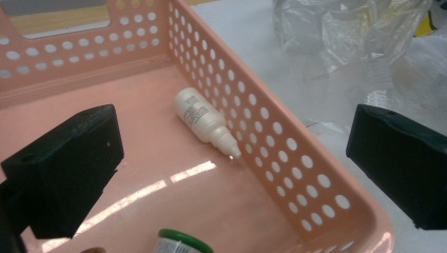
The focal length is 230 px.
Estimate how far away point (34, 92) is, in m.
0.233
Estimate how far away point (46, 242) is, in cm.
15.9
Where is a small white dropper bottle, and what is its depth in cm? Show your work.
Position in the image: (204, 118)
Endpoints: (177, 93), (239, 155)
Apparent span = sqrt((239 - 177)^2 + (155 - 93)^2) = 88 px
Physical span ≈ 8.3 cm
Distance from the camera = focal length * physical span / apparent span = 230 * 8.3 / 88 = 21.7 cm
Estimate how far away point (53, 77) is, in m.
0.241
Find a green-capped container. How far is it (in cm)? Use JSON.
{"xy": [180, 243], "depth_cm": 13.7}
